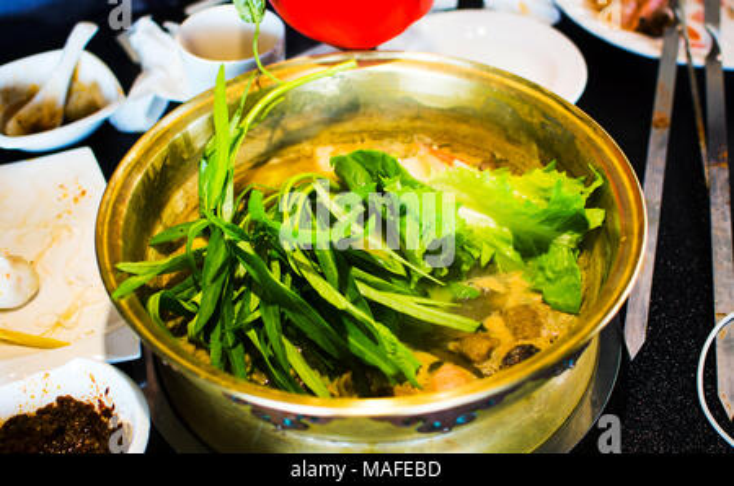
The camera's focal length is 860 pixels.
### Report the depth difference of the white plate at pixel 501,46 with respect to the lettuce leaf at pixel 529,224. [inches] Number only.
8.4

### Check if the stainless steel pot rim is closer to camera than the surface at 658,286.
yes

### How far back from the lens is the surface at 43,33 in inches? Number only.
29.9

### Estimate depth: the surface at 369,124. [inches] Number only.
23.4

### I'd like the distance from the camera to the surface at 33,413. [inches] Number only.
18.6

